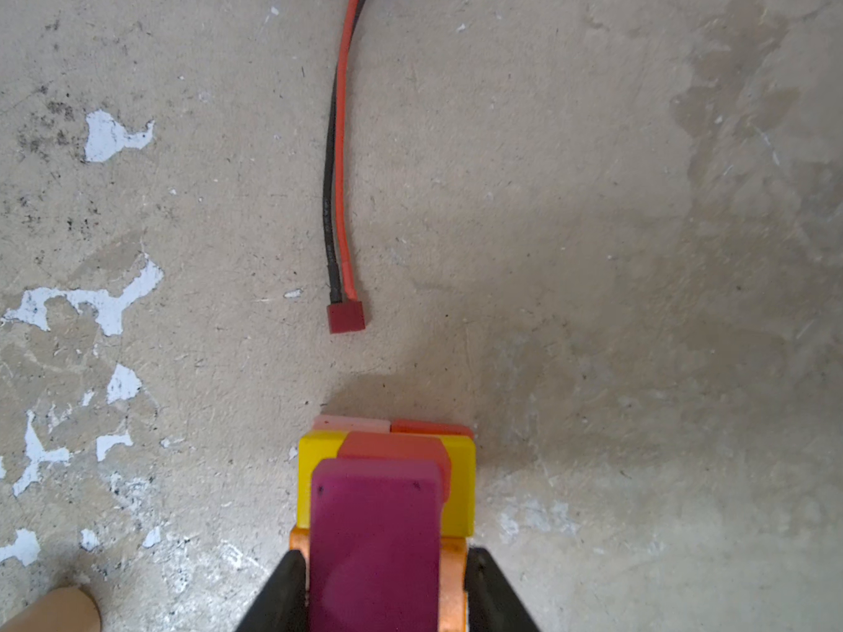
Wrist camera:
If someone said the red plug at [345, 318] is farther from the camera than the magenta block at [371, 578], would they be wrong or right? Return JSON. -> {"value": "right"}
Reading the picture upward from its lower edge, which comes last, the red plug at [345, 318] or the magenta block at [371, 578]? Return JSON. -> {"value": "the red plug"}
